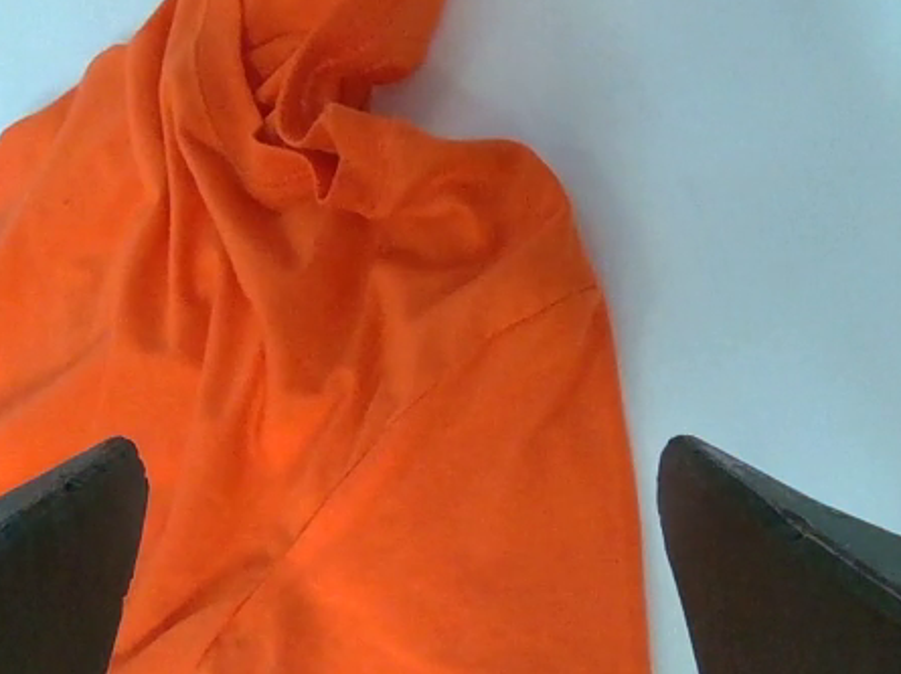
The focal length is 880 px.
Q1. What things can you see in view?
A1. I can see an orange cloth, a pale surface and two dark gripper fingers.

Q2. The point at x=448, y=660 is how far from the camera?
A2. Depth: 10.9 inches.

Q3. State the lateral offset of the point at x=448, y=660 with respect to the gripper tips.
A3. About 0.6 inches to the right, I think.

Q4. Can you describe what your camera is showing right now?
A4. A crumpled piece of bright orange fabric with a visible seam lies on a plain pale surface, with two dark gripper fingers reaching in from the lower corners.

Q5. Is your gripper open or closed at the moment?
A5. My gripper is open.

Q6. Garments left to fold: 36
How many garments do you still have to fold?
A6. I have 36 garments left to fold.

